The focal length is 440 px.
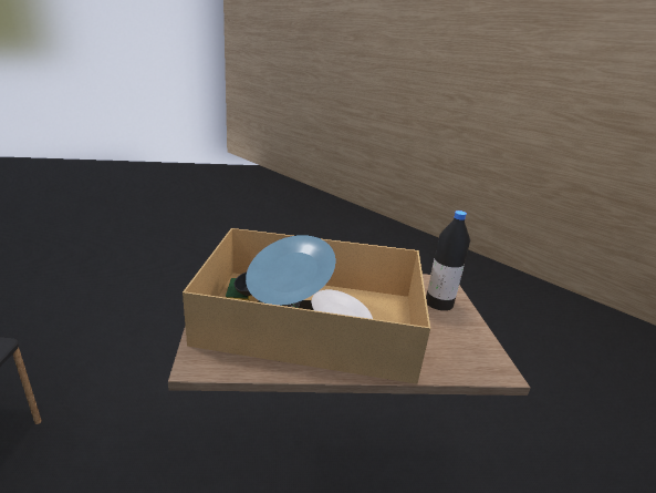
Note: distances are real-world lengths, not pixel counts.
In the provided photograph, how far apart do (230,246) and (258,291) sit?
0.291m

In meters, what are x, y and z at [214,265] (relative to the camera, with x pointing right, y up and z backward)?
(-0.338, -0.060, -1.270)

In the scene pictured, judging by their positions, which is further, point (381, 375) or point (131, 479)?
point (131, 479)

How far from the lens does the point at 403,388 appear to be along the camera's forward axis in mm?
1094

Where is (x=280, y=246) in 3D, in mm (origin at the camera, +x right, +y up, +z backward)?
(-144, -4, -1305)

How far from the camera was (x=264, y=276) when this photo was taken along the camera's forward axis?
4.074ft

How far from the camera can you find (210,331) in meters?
1.104

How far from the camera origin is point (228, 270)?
142.7cm

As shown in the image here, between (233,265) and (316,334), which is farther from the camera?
(233,265)

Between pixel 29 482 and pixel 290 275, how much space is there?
1443 millimetres

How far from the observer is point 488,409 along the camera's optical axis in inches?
88.80

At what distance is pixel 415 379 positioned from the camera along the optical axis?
1.093 m

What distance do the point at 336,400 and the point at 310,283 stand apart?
122.2cm

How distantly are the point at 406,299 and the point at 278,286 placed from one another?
45.6cm

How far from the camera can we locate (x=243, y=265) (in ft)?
4.822

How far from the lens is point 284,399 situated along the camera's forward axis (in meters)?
2.167

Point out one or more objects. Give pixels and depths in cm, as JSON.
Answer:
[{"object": "bottle", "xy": [448, 264], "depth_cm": 133.0}, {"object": "plate", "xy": [290, 269], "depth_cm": 124.0}]
